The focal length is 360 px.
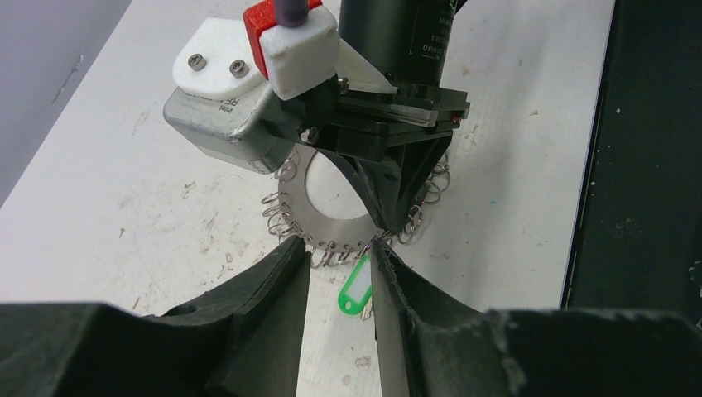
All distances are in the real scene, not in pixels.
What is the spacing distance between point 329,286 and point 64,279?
0.336 m

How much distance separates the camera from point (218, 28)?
0.120 metres

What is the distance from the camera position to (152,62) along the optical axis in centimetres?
50.9

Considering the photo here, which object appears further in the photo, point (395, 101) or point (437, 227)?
point (437, 227)

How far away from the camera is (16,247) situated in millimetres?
464

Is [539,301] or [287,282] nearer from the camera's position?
[287,282]

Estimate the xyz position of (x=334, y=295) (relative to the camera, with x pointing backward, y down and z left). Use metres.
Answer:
(-0.273, 0.070, 0.011)

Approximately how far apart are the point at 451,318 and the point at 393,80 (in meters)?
0.122

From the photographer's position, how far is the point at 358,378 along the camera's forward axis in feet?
0.799

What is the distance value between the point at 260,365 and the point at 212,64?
90mm

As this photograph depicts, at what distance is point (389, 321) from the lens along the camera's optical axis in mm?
78

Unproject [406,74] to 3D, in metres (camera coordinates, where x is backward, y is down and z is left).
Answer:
(-0.163, -0.059, -0.026)

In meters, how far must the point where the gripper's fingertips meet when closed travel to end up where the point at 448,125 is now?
0.101

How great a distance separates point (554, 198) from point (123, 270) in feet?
1.323

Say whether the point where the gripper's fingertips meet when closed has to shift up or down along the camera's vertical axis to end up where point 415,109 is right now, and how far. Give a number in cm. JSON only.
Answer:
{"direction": "up", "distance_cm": 5.5}

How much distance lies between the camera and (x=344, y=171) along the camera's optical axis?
0.214 meters

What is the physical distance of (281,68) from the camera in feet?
0.328

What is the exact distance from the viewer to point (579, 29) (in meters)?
0.278

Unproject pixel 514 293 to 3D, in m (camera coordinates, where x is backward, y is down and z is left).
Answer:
(-0.227, 0.057, -0.105)

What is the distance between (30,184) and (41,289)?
0.191m

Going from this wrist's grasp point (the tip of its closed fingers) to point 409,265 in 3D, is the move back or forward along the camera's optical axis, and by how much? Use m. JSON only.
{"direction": "forward", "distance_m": 0.110}

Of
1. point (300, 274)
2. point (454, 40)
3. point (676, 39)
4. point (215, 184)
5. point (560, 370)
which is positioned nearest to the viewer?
point (560, 370)

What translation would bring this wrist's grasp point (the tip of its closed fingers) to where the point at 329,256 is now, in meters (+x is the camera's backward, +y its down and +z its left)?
(-0.137, 0.026, 0.011)

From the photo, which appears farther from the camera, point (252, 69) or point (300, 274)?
point (300, 274)

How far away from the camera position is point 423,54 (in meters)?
0.163

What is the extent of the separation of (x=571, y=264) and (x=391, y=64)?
167 millimetres

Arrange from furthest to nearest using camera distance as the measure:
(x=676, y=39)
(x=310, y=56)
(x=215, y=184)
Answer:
1. (x=215, y=184)
2. (x=676, y=39)
3. (x=310, y=56)
